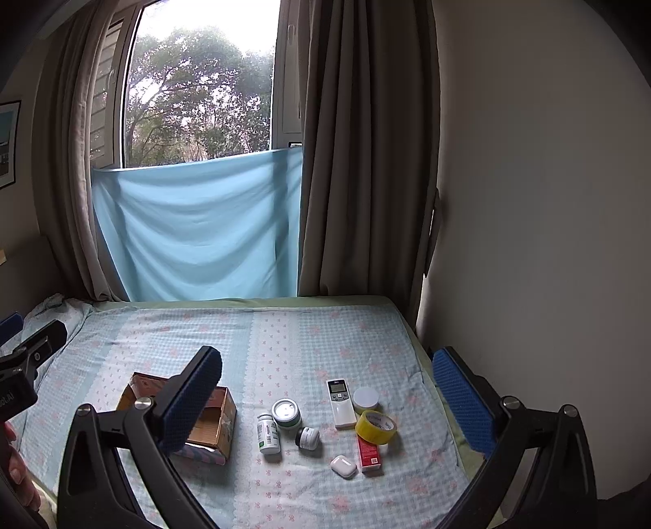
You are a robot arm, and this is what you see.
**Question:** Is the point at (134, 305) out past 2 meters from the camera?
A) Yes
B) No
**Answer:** B) No

